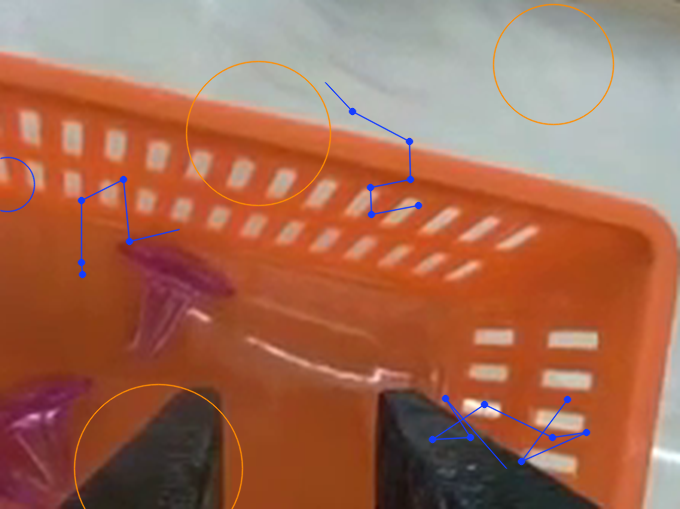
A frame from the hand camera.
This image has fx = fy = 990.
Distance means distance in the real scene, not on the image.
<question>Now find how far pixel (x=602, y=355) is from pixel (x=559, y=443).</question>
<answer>approximately 1.7 cm</answer>
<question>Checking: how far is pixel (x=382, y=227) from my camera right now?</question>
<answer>approximately 18.0 cm</answer>
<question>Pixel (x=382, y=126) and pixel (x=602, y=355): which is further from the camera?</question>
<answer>pixel (x=382, y=126)</answer>
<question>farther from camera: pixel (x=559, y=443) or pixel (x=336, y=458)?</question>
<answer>pixel (x=336, y=458)</answer>
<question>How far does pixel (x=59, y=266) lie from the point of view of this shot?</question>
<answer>approximately 19.2 cm</answer>
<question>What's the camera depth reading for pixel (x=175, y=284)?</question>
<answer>approximately 19.7 cm</answer>
